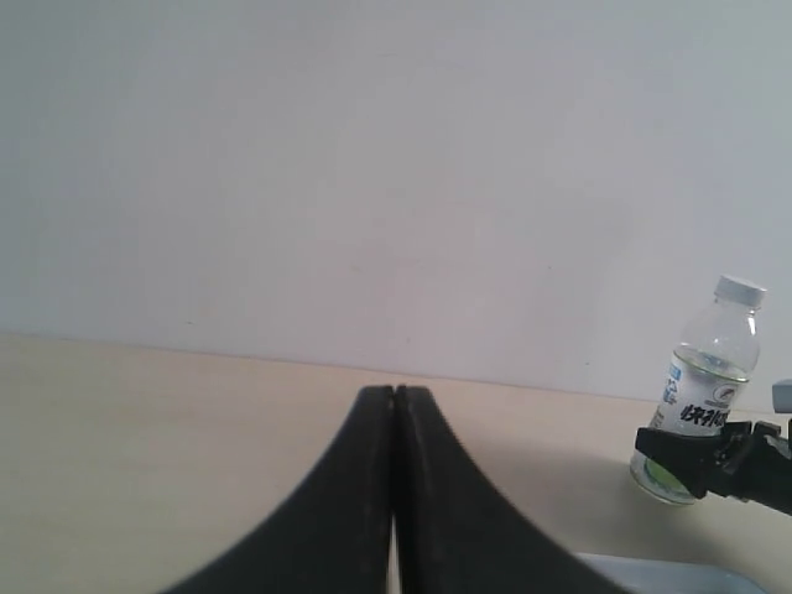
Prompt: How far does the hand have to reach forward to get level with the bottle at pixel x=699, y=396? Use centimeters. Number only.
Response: 31.8

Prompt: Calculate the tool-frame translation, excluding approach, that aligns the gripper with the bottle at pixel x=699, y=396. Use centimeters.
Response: 24.0 right, 19.2 down

